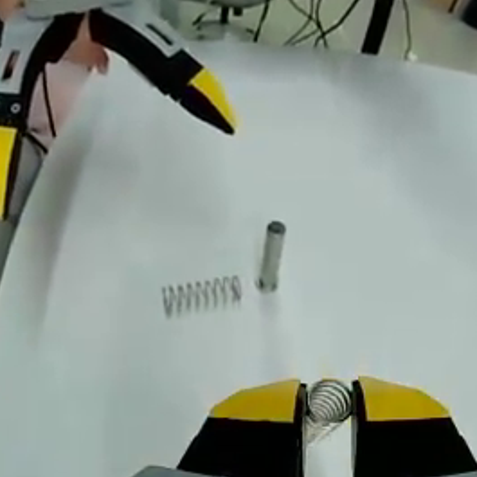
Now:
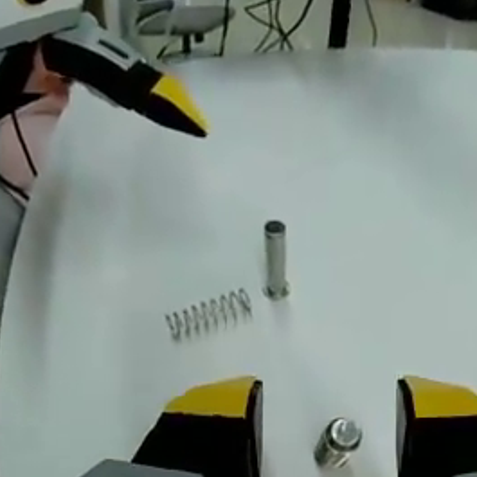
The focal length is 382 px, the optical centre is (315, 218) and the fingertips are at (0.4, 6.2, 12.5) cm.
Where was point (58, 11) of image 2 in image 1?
out of view
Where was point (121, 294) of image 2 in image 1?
[125, 261]
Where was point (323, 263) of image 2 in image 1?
[315, 265]
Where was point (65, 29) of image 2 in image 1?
[115, 5]
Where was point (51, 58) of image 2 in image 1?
[97, 29]
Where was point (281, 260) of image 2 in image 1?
[277, 257]
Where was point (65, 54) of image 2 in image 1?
[111, 29]
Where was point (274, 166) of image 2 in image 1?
[288, 165]
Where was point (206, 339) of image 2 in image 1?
[196, 317]
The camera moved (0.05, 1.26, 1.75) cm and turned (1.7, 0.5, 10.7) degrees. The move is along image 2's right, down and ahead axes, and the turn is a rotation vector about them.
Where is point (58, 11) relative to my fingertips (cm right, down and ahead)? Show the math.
Same point in image 1: out of view, so can't triangulate
Estimated depth ≈ 15.5 cm
Right of the camera ≈ -14.5 cm
Down from the camera ≈ -11.6 cm
From the fingertips = (right, down, depth) - fingertips = (-14.5, -11.6, 15.5) - (0.4, 6.2, 12.5) = (-14.9, -17.8, 3.0) cm
Would the fingertips close on that exact spot? no
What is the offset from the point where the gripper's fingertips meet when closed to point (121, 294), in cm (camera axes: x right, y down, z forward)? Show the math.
Same point in image 1: (125, 261)
Lens distortion: noticeable, but triangulation still works here
Without the rotation = (125, 261) rotated by (-1.7, -0.5, -10.7) degrees = (132, 308)
Disparity in y = 308 - 294 = 14 px
Pixels from centre = 308 - 218 = 90 px
Depth = (focal length · move down - pixels from centre · move ahead) / disparity = (382 · 1.26 - 90 · 1.75) / 14 = (481.32 - 157.5) / 14 = 323.82 / 14 = 23.1 cm
Right of the camera ≈ -13.1 cm
Down from the camera ≈ 5.2 cm
From the fingertips = (right, down, depth) - fingertips = (-13.1, 5.2, 23.1) - (0.4, 6.2, 12.5) = (-13.5, -1.0, 10.6) cm
Would the fingertips close on that exact spot? no
